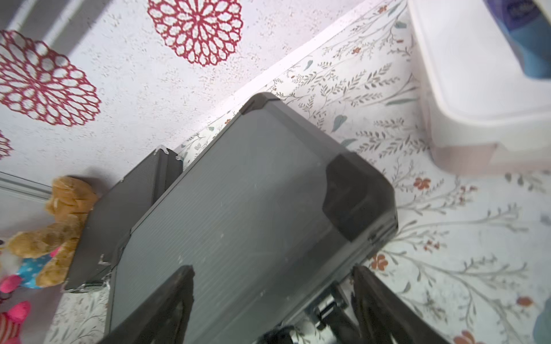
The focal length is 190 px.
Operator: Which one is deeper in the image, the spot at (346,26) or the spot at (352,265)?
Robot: spot at (346,26)
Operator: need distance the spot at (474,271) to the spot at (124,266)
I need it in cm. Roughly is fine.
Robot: 38
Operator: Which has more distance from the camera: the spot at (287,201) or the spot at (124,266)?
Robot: spot at (124,266)
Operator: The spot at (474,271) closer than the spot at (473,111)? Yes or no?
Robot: no
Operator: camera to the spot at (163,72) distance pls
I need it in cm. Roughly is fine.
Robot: 44
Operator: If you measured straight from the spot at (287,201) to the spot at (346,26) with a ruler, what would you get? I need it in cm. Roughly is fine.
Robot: 39
